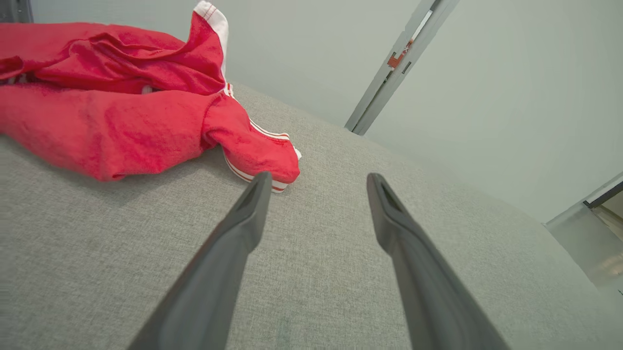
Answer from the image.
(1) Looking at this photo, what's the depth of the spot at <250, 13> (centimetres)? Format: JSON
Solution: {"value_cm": 60.3}
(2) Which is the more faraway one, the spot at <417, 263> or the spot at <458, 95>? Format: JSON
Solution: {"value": "spot at <458, 95>"}
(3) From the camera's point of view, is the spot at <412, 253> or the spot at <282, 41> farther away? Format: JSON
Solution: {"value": "spot at <282, 41>"}
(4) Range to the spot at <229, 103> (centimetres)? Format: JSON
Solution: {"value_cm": 27.5}
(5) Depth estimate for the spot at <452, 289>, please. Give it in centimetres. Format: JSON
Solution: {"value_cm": 6.0}
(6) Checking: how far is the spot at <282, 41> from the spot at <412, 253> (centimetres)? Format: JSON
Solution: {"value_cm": 68.4}
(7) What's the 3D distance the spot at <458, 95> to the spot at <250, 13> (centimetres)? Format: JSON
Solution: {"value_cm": 62.7}
